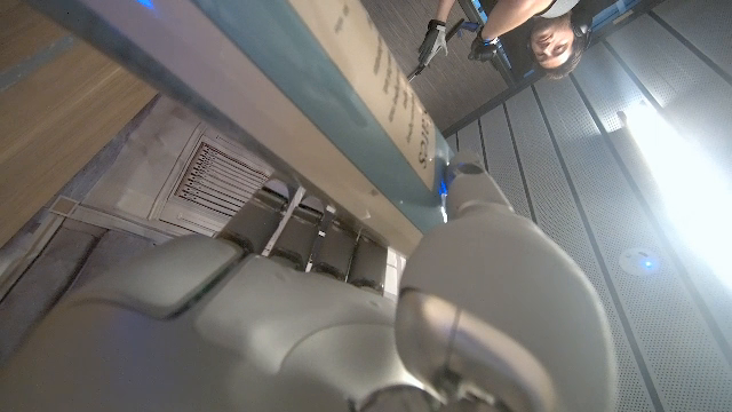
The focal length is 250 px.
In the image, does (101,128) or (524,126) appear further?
(524,126)

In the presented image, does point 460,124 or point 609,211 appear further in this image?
point 460,124

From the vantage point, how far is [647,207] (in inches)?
39.63

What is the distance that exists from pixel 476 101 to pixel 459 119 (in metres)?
0.179

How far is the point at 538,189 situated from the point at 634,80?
26.31 inches

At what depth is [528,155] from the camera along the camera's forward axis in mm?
1496

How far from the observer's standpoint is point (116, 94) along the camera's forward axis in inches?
16.52

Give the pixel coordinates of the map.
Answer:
(342, 109)

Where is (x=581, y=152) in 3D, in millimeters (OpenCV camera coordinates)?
(1082, -288, 1288)

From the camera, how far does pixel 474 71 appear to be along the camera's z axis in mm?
1867

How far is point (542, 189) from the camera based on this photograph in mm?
1336

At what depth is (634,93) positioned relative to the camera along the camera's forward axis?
1256 millimetres

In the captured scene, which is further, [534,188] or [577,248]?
[534,188]

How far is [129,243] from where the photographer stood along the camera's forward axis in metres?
0.471

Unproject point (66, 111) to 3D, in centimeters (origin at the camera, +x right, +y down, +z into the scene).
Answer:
(-39.4, -12.4, 33.3)

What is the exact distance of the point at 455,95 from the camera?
2007 millimetres

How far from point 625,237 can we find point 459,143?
1190 mm

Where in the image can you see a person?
(538,33)

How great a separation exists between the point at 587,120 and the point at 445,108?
0.976m
